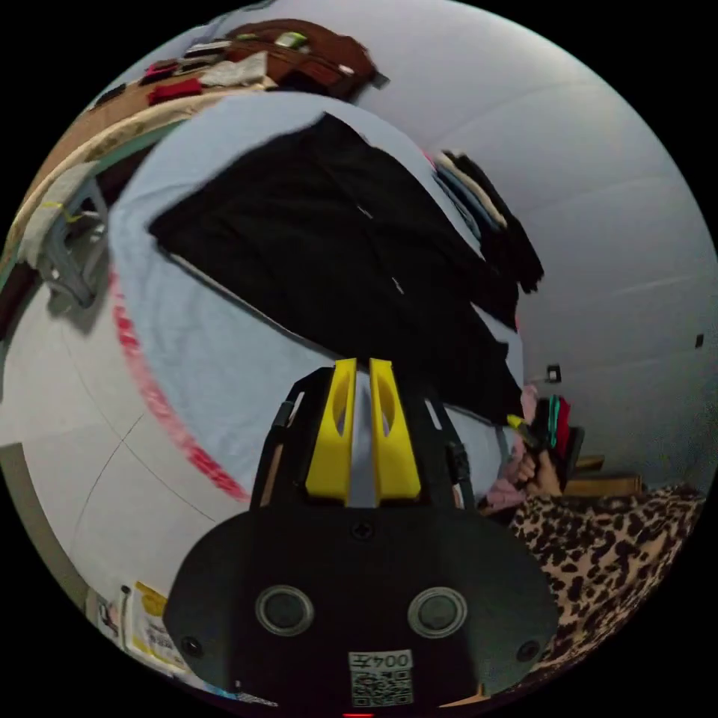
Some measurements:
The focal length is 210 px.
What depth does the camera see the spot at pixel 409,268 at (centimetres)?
30.5 centimetres or so.
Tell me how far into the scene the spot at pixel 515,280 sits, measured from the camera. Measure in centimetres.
The camera is 75.2 centimetres from the spot at pixel 515,280.
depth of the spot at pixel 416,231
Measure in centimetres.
Its depth is about 30.7 centimetres.
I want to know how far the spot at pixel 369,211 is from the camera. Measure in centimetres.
I'd estimate 26.0 centimetres.
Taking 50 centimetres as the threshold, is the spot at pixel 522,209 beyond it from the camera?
Yes.
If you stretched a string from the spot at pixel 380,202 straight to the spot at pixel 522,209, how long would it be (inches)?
My estimate is 45.0 inches.
